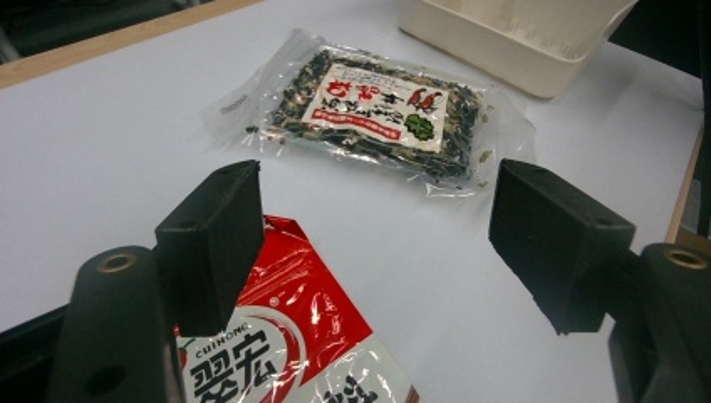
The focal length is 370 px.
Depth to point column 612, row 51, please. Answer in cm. ~49.2 cm
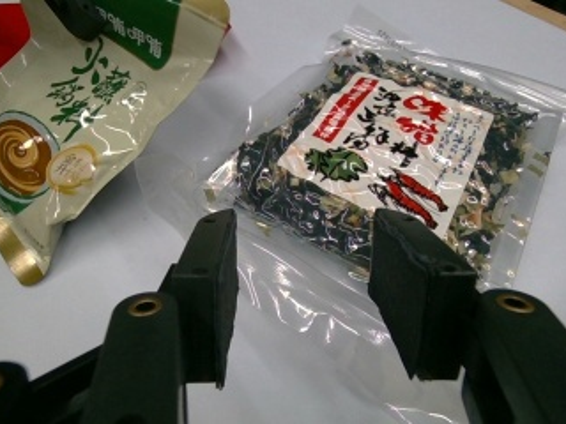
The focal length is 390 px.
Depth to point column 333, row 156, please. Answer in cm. ~23.0 cm
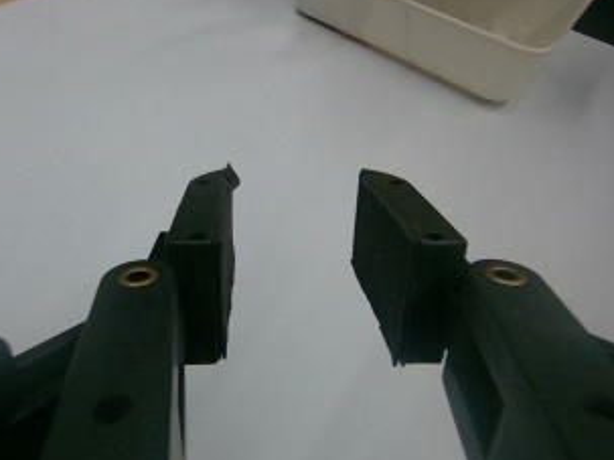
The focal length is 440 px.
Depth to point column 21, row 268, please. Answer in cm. ~19.5 cm
